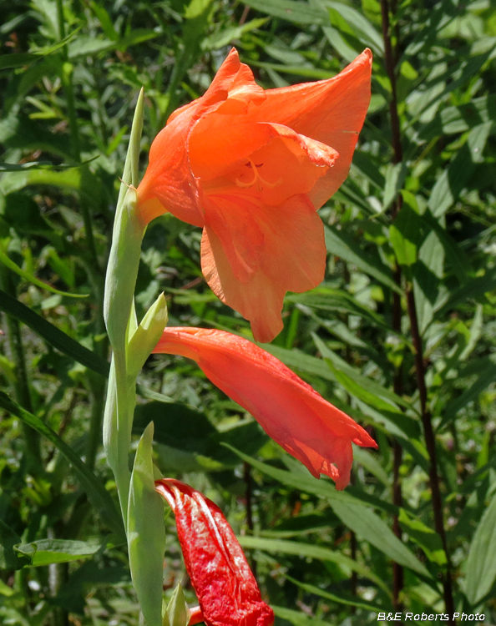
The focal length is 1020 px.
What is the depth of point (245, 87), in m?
0.299
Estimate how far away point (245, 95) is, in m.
0.295
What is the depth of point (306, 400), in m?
0.326
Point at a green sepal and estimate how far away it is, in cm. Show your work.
Location: (126, 242)
Edges: (113, 347), (141, 89)
Size in the image = √((141 - 113)² + (347 - 89)²) = 260 px
Actual size ≈ 8.0 cm
Depth = focal length · actual size / size in the image = 1020 · 8.0 / 260 = 31.4 cm
